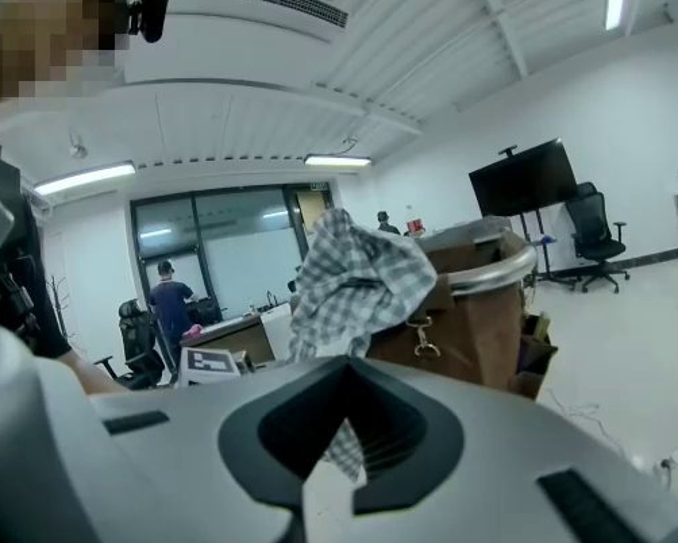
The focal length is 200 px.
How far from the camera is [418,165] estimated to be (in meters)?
3.151

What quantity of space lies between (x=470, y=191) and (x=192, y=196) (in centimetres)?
435.2

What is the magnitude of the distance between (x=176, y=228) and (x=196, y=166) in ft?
3.205

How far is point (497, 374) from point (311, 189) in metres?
4.022

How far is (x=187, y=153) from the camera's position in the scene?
2107 mm

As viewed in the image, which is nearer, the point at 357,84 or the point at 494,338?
the point at 494,338

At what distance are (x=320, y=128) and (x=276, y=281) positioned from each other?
2500mm

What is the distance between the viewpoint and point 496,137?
205.7 centimetres

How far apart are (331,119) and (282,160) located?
1.151m

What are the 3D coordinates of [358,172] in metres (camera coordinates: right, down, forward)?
(0.398, -2.066, 3.927)

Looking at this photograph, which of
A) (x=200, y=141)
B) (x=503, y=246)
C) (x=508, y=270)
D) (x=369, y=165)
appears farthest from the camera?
(x=369, y=165)

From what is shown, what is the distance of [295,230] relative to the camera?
3.606m

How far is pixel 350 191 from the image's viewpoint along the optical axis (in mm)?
3842

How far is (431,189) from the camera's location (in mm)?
3107

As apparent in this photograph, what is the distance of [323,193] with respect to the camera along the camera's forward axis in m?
3.903

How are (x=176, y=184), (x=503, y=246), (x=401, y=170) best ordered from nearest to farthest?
(x=503, y=246), (x=176, y=184), (x=401, y=170)

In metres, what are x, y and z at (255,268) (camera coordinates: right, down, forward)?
(-1.357, -0.042, 3.226)

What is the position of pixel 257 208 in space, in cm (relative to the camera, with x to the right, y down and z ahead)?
(-142.1, -106.4, 329.9)

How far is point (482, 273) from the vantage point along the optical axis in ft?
0.613

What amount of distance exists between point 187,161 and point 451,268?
340.3 cm

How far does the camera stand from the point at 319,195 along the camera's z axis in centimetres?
384.3

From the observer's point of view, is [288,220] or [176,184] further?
[288,220]

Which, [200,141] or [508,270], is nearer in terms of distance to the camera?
[508,270]
